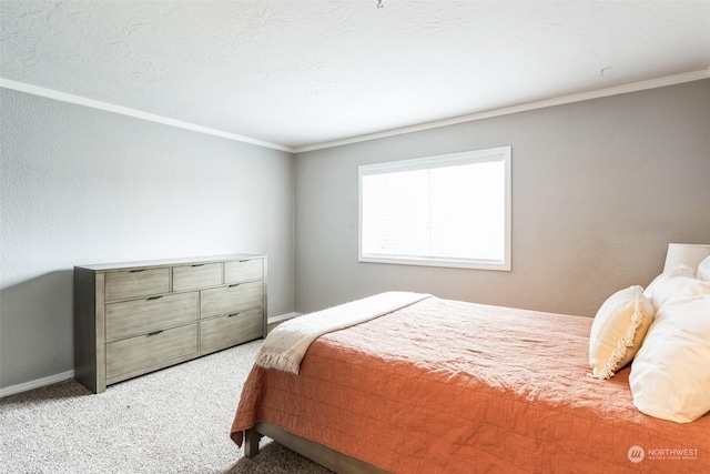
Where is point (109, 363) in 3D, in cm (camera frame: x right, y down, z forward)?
(-195, 100, 287)

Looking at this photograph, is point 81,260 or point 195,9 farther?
point 81,260

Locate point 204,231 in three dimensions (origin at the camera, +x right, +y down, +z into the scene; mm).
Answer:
(-1709, -63, 4109)

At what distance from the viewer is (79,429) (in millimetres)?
2289

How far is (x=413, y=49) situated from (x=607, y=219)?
84.2 inches

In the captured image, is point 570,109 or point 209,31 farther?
point 570,109

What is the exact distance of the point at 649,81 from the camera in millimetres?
2805

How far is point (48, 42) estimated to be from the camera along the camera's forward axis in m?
2.22

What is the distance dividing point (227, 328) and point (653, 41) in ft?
13.5

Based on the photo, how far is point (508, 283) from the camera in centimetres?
347

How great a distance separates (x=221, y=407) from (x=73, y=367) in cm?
158

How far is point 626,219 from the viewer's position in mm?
2934

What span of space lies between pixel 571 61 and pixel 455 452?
8.44 feet

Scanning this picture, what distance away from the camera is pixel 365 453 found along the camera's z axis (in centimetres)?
162

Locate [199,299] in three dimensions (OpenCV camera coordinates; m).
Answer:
(-1.51, 0.60, 3.50)

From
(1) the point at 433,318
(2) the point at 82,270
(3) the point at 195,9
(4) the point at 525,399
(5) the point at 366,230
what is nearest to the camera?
(4) the point at 525,399

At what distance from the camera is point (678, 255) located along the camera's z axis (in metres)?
2.53

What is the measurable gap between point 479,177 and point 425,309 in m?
1.68

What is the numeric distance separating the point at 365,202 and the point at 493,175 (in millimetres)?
1562

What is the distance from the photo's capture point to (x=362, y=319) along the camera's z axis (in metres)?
2.31

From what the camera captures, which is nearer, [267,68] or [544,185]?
[267,68]

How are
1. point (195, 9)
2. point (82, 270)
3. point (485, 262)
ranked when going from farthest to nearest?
point (485, 262)
point (82, 270)
point (195, 9)

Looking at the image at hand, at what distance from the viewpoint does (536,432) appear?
127 cm
